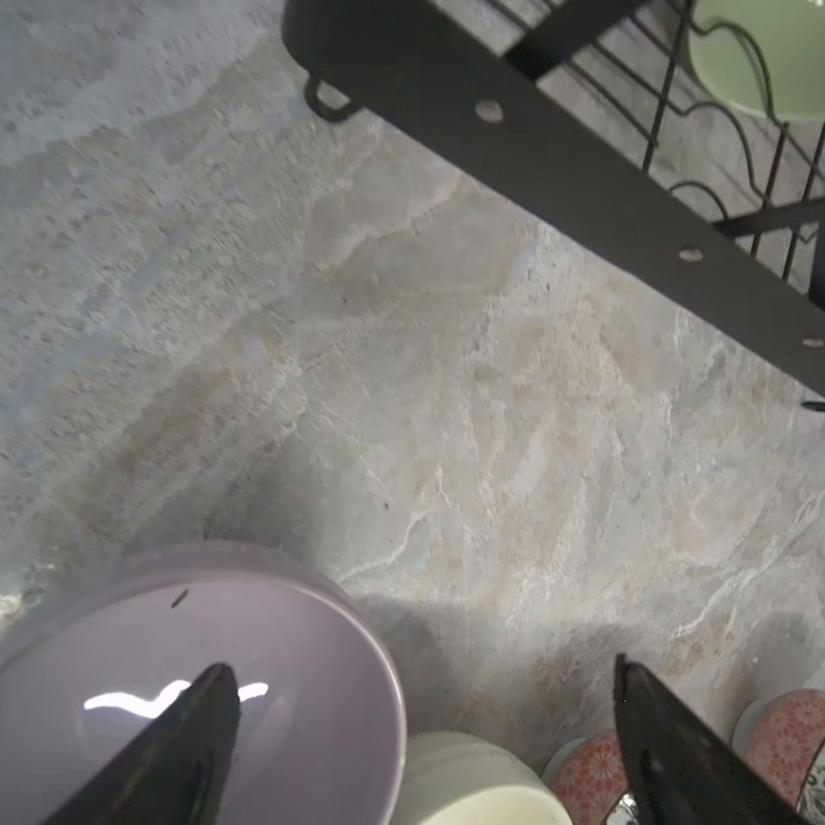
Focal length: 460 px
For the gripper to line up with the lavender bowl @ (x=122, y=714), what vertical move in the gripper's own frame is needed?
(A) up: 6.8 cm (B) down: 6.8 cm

(B) down: 6.8 cm

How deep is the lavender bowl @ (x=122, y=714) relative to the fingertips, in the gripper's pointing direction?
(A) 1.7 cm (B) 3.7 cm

(B) 3.7 cm

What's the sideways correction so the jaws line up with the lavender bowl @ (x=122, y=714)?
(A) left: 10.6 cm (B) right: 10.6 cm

(A) left: 10.6 cm

